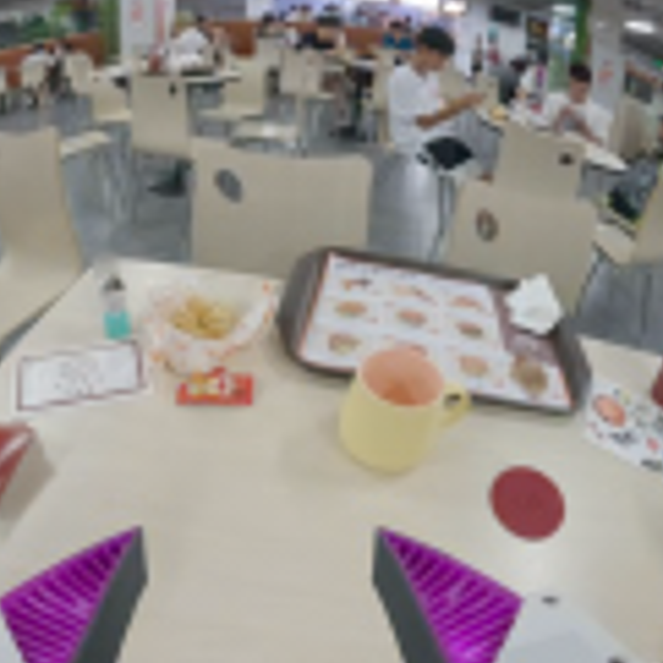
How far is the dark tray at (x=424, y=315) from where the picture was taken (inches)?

26.6 inches

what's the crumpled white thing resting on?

the crumpled white thing is resting on the dark tray.

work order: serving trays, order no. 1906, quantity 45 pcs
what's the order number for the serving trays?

order no. 1906

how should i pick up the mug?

grip it by the handle or gently around its sides, and keep it upright in case there's something in it.

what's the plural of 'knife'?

the plural of 'knife' is 'knives'.

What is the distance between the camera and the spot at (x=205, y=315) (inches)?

22.7 inches

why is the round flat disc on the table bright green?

it isn't green, the round flat disc is dark red.

